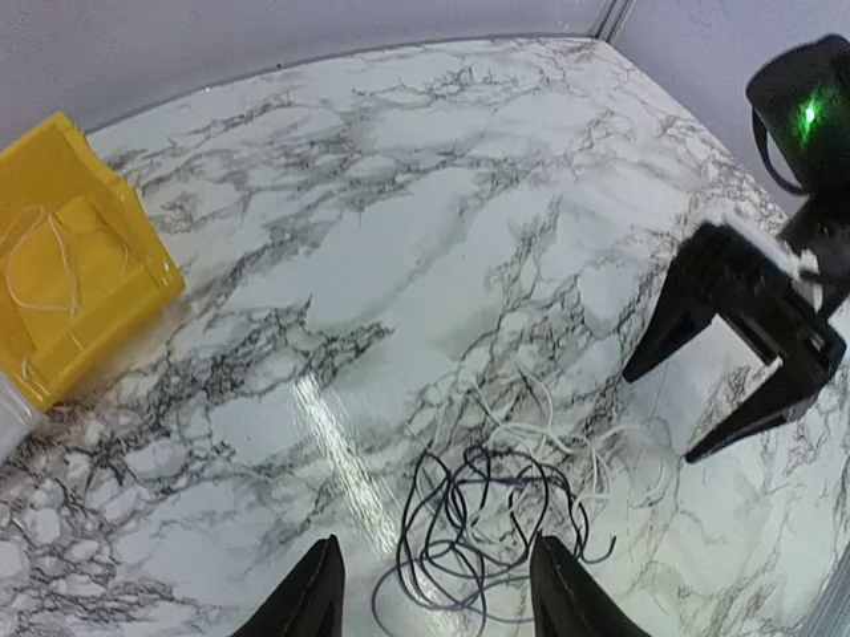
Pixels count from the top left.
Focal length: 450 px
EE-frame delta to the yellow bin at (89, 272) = left 0.25 metres, then up 0.02 metres, then forward 0.18 metres
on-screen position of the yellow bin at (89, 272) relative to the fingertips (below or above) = above
